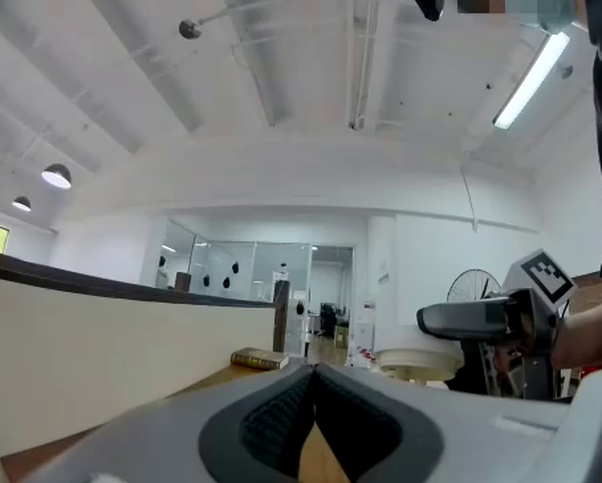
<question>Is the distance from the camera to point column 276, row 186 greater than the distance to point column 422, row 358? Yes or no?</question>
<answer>yes</answer>
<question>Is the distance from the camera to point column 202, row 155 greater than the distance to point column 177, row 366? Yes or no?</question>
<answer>yes</answer>
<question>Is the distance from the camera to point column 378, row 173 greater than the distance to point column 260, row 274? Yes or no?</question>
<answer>no</answer>
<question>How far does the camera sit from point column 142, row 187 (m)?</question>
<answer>3.06</answer>
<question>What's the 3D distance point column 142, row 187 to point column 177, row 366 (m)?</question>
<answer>3.79</answer>
